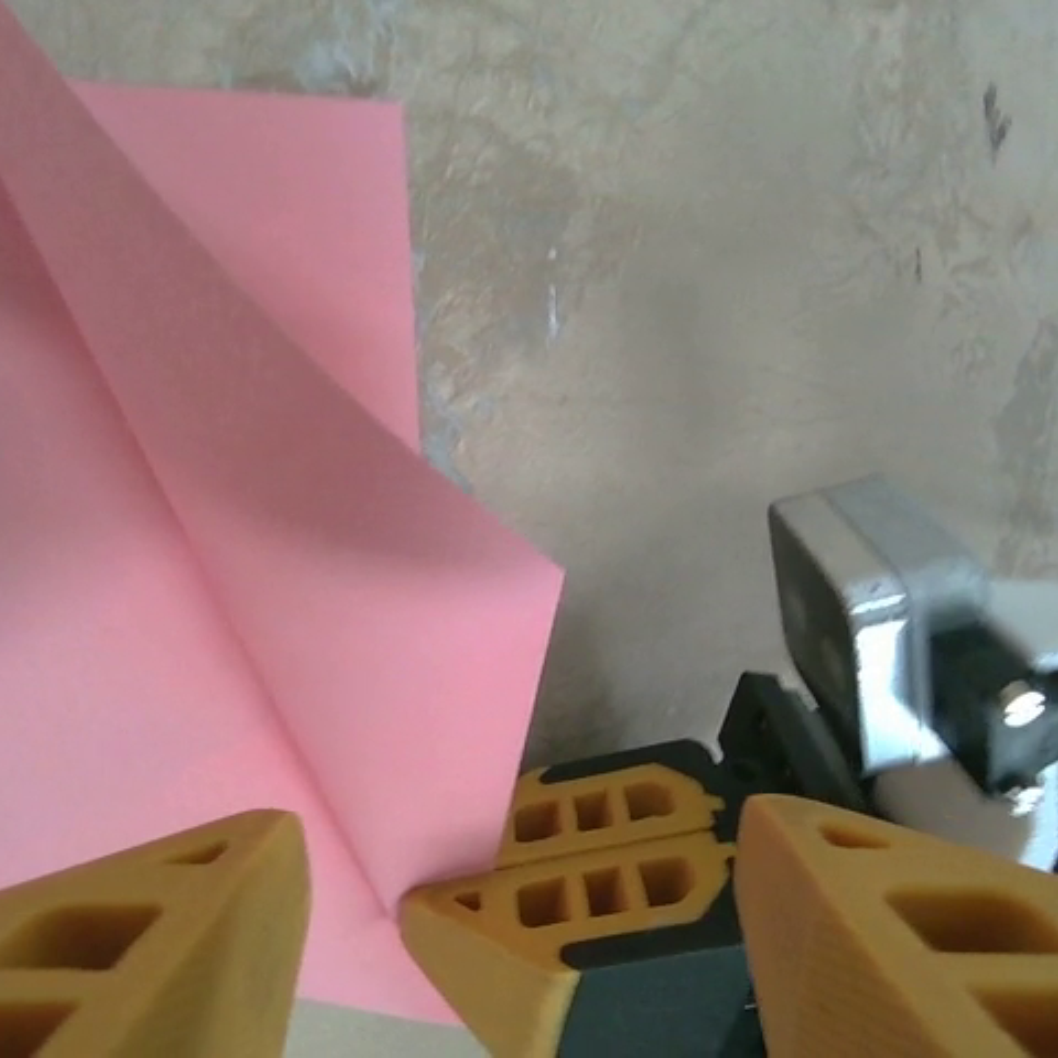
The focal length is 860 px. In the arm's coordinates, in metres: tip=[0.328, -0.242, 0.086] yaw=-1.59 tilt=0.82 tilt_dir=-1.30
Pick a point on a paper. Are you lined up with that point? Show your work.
Paper: at (146, 567)
Going straight down, the gripper lands at: (217, 661)
Gap right in the picture ≈ -0.010 m
Gap up in the picture ≈ 0.019 m
Picture right, in the arm's axes = (cos(yaw), sin(yaw)) = (cos(-1.59), sin(-1.59)) = (-0.019, -1.000)
Picture up, in the arm's axes = (-sin(yaw), cos(yaw)) = (1.000, -0.019)
Move = gap right · picture right + gap up · picture up = -0.010 · (-0.019, -1.000) + 0.019 · (1.000, -0.019) = (0.019, 0.010) m
New position = tip + move = (0.328, -0.242) + (0.019, 0.010) = (0.347, -0.232) m
Distance to move = √(0.019² + 0.010²) = 0.021 m
Lined up (within 0.02 m)? 0.021 ≥ 0.02, so no
